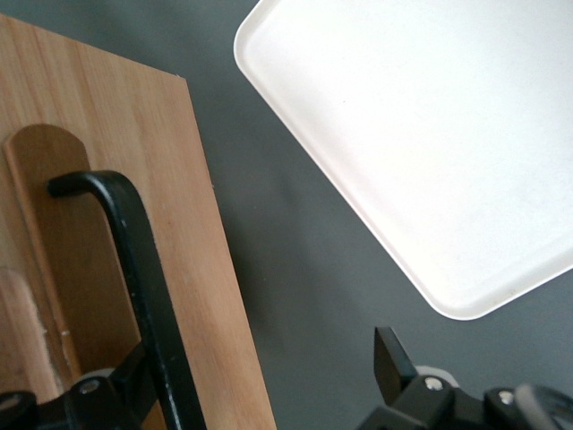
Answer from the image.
The surface at (413, 155) is at a depth of 335 millimeters.
The surface at (425, 243) is at a depth of 344 millimeters.
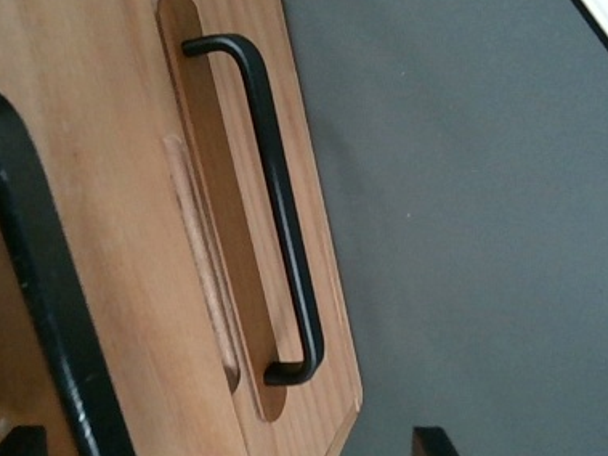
The surface at (241, 416) is at a depth of 286 millimeters.
The surface at (522, 116) is at a depth of 355 millimeters.
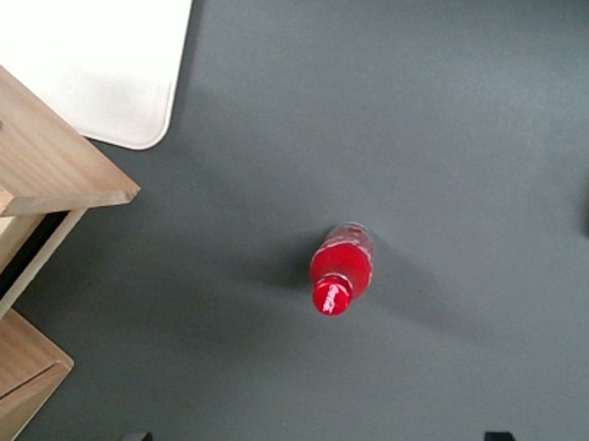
The surface at (531, 184) is at a depth of 542 millimeters.
The surface at (282, 13) is at a depth of 560 millimeters.
